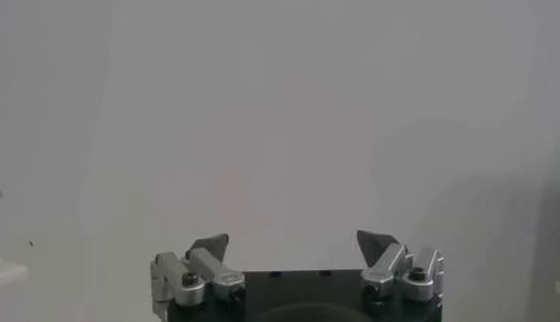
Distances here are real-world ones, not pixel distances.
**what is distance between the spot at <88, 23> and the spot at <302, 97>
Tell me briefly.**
Approximately 33.6 cm.

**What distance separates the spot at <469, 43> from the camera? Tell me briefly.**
57.6 cm.

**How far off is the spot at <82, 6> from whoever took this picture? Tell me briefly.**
Approximately 52.1 cm.

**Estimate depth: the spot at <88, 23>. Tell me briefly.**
52.0 cm or so.

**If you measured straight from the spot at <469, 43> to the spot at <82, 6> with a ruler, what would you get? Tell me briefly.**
~61.4 cm

